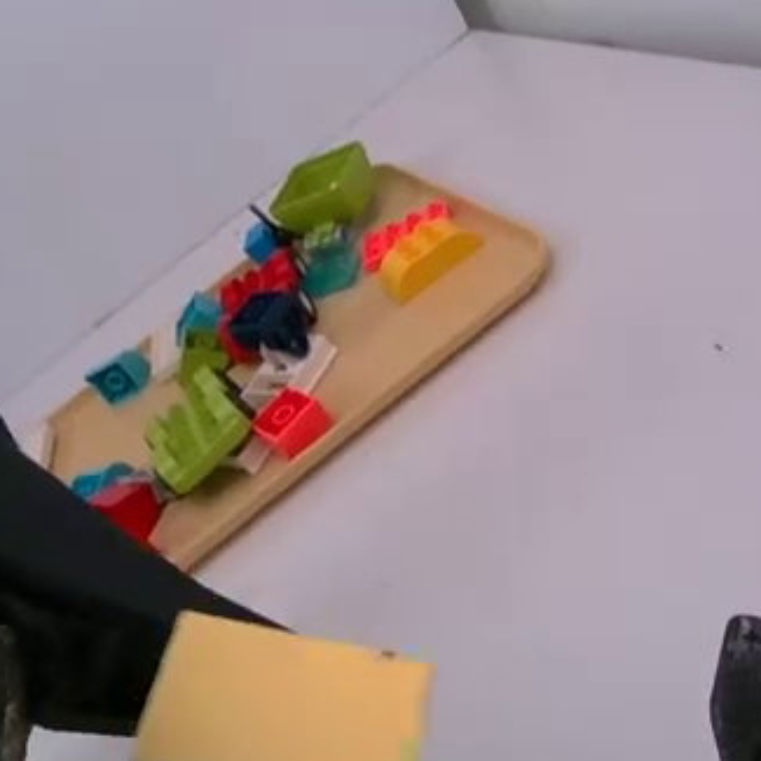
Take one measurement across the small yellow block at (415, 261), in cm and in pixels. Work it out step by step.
Physical size ≈ 5.8 cm
Edges: (384, 284), (461, 228)
Size in pixels = √((461 − 384)² + (284 − 228)²) = 95 px
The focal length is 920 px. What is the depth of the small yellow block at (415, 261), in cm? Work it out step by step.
Distance = focal length × physical size / size in pixels = 920 × 5.8 / 95 = 56.2 cm
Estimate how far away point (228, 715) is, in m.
0.11
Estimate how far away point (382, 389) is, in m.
0.49
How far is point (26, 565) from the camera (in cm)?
12.2
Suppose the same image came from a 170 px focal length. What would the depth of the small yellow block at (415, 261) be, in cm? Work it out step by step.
Distance = focal length × physical size / size in pixels = 170 × 5.8 / 95 = 10.4 cm
